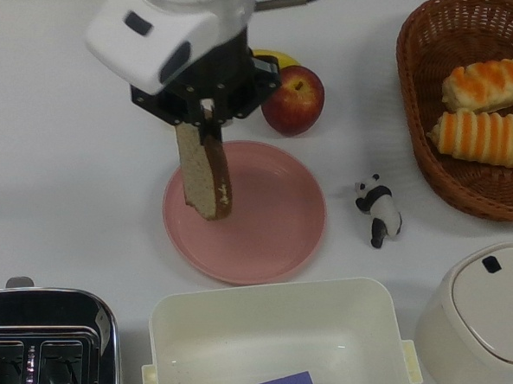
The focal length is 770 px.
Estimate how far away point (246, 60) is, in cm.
62.5
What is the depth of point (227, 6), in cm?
52.3
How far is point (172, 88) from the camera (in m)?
0.649
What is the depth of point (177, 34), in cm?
51.9
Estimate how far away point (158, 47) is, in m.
0.521
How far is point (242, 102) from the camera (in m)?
0.677
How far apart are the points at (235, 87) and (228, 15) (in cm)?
12.3
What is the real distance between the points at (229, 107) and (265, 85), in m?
0.048
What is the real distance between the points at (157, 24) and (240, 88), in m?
0.175
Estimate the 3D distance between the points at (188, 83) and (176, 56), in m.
0.074
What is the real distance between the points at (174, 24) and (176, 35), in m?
0.008
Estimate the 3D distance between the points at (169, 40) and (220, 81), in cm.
9.2
